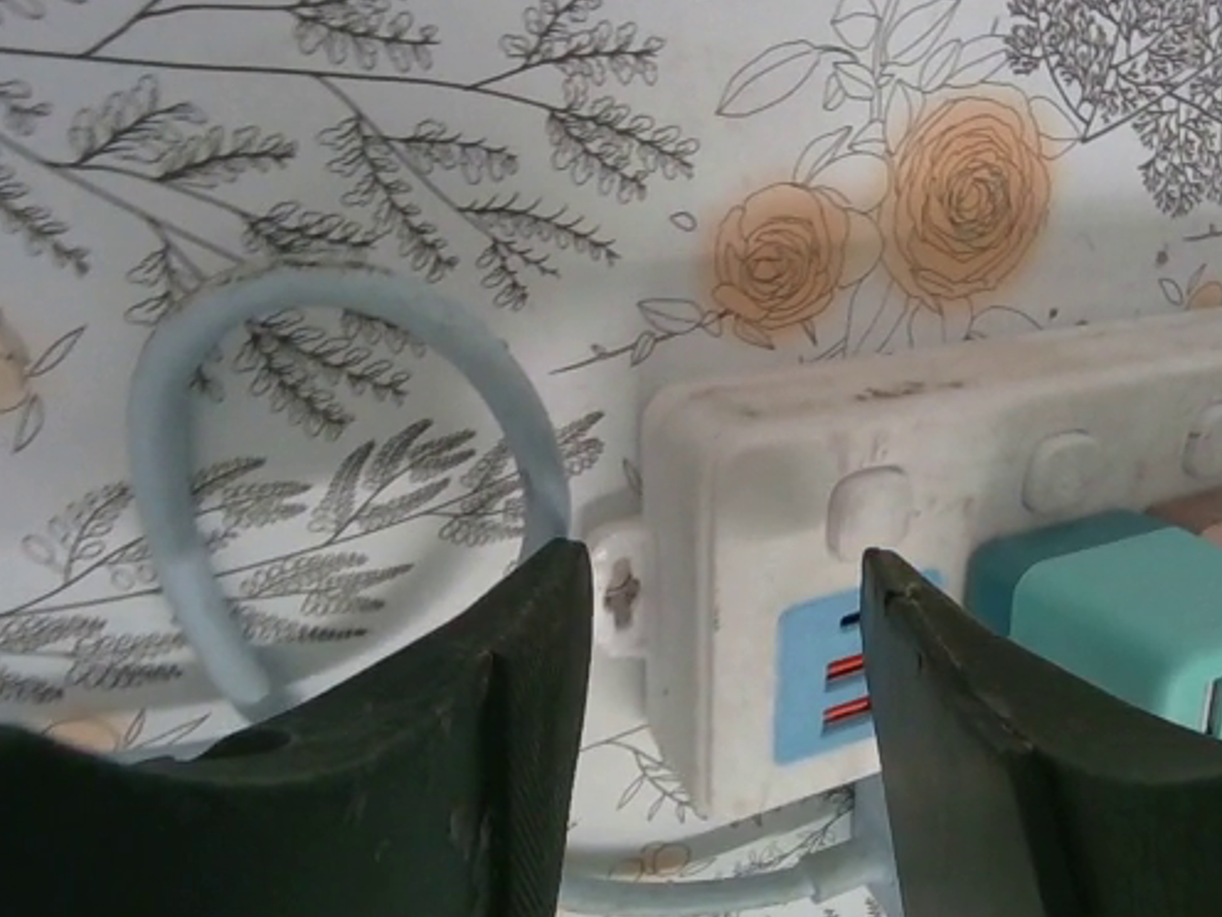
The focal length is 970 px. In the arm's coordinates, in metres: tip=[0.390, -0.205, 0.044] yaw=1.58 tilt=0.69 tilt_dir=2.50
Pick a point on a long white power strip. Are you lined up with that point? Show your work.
Long white power strip: at (930, 452)
Where the gripper would land if lowered straight down: (705, 546)
Error right in the image ~ 0.039 m
Error up in the image ~ 0.011 m
Image right, in the arm's axes = (cos(yaw), sin(yaw)) = (cos(1.58), sin(1.58)) = (-0.009, 1.000)
Image up, in the arm's axes = (-sin(yaw), cos(yaw)) = (-1.000, -0.009)
Move = error right * image right + error up * image up = 0.039 * (-0.009, 1.000) + 0.011 * (-1.000, -0.009) = (-0.011, 0.039) m
New position = tip + move = (0.390, -0.205) + (-0.011, 0.039) = (0.379, -0.166) m
Length of the move = sqrt((-0.011)**2 + 0.039**2) = 0.041 m
Lined up (within 0.02 m)? 0.041 >= 0.02, so no
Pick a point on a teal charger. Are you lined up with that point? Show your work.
Teal charger: at (1154, 612)
Where the gripper would land if lowered straight down: (705, 546)
Error right in the image ~ 0.060 m
Error up in the image ~ -0.009 m
Image right, in the arm's axes = (cos(yaw), sin(yaw)) = (cos(1.58), sin(1.58)) = (-0.009, 1.000)
Image up, in the arm's axes = (-sin(yaw), cos(yaw)) = (-1.000, -0.009)
Move = error right * image right + error up * image up = 0.060 * (-0.009, 1.000) + (-0.009) * (-1.000, -0.009) = (0.008, 0.060) m
New position = tip + move = (0.390, -0.205) + (0.008, 0.060) = (0.398, -0.145) m
Length of the move = sqrt(0.008**2 + 0.060**2) = 0.061 m
Lined up (within 0.02 m)? 0.061 >= 0.02, so no
